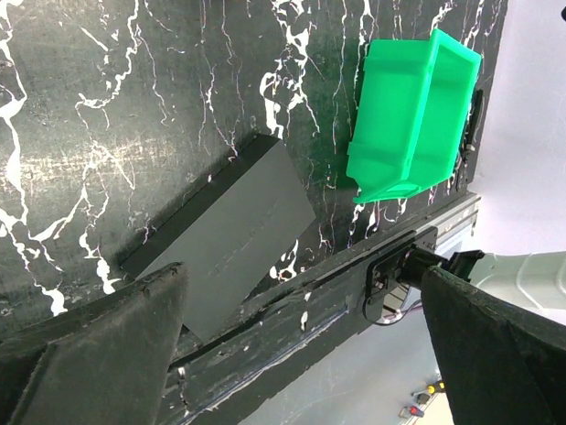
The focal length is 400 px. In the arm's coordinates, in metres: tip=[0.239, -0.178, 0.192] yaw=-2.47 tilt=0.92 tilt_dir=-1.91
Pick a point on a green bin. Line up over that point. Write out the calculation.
Green bin: pixel (420, 72)
Spot straight below the gripper: (102, 172)
Error right in the image ≈ 0.272 m
Error up in the image ≈ 0.051 m
Image right, in the arm's axes = (cos(yaw), sin(yaw)) = (cos(-2.47), sin(-2.47)) = (-0.783, -0.622)
Image up, in the arm's axes = (-sin(yaw), cos(yaw)) = (0.622, -0.783)
Move = error right × image right + error up × image up = 0.272 × (-0.783, -0.622) + 0.051 × (0.622, -0.783) = (-0.181, -0.209) m
Target = tip + move = (0.239, -0.178) + (-0.181, -0.209) = (0.058, -0.387) m
Distance to move = √((-0.181)² + (-0.209)²) = 0.276 m
Lined up before moving (within 0.02 m)? 0.276 ≥ 0.02, so no
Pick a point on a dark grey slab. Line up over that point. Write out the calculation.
Dark grey slab: pixel (242, 220)
Spot straight below the gripper: (102, 172)
Error right in the image ≈ 0.090 m
Error up in the image ≈ -0.057 m
Image right, in the arm's axes = (cos(yaw), sin(yaw)) = (cos(-2.47), sin(-2.47)) = (-0.783, -0.622)
Image up, in the arm's axes = (-sin(yaw), cos(yaw)) = (0.622, -0.783)
Move = error right × image right + error up × image up = 0.090 × (-0.783, -0.622) + (-0.057) × (0.622, -0.783) = (-0.106, -0.011) m
Target = tip + move = (0.239, -0.178) + (-0.106, -0.011) = (0.133, -0.189) m
Distance to move = √((-0.106)² + (-0.011)²) = 0.107 m
Lined up before moving (within 0.02 m)? 0.107 ≥ 0.02, so no
